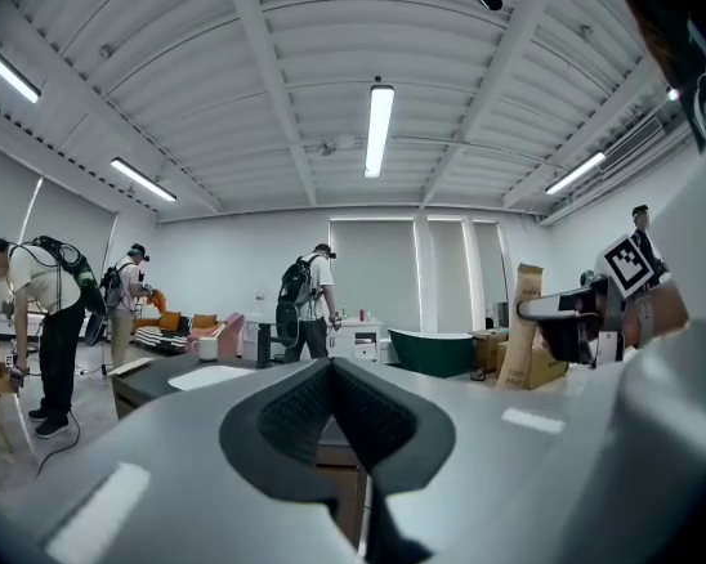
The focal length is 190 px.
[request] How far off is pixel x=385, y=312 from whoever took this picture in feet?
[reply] 11 feet
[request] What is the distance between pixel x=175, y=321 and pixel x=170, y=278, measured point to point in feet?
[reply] 3 feet
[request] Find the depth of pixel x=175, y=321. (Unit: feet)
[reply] 9 feet
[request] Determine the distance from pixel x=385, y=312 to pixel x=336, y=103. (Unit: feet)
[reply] 10 feet
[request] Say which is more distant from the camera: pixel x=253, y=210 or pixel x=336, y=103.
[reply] pixel x=253, y=210
